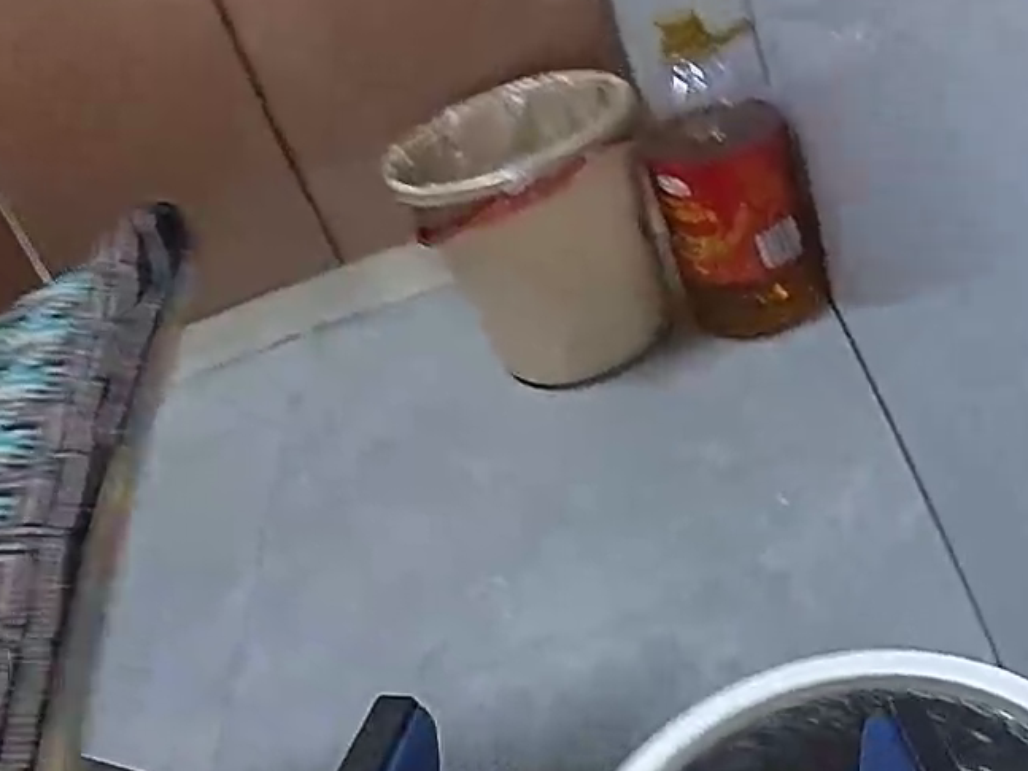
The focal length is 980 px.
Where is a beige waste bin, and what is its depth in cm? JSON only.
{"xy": [520, 180], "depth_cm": 90.2}
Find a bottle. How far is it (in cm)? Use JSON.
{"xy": [723, 158], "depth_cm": 94.2}
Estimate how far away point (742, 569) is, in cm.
85.2
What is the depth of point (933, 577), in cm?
79.1
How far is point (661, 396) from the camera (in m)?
1.054
